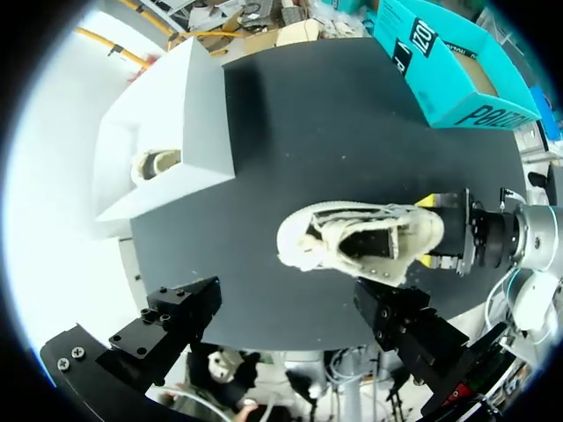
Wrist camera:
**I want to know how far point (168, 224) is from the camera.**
374 mm

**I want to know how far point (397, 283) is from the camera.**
190 mm

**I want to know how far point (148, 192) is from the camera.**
250 mm

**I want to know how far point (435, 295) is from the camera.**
256 mm

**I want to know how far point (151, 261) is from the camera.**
401 mm

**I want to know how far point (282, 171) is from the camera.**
312 mm

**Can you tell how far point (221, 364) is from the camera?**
1237 mm

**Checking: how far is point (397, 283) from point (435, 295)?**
189 mm

